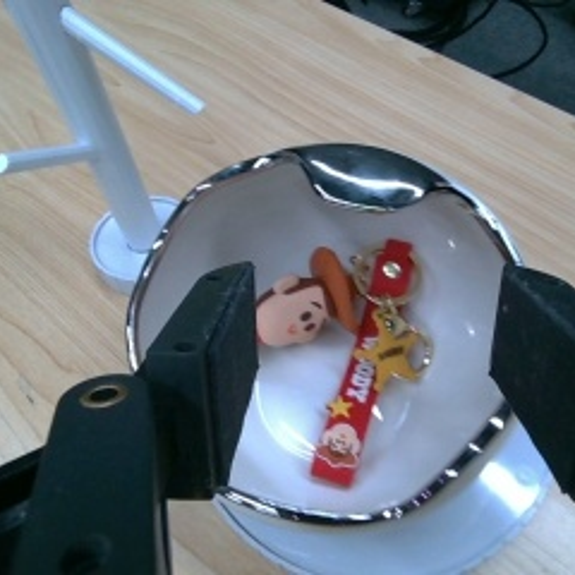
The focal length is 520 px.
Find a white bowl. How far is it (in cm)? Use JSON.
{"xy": [341, 197], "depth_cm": 15.9}
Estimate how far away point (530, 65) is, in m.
1.441
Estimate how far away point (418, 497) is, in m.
0.148
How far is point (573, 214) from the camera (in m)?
0.305
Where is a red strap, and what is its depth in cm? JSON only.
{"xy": [341, 446], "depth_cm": 20.1}
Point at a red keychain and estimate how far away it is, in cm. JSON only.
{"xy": [386, 334], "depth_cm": 21.9}
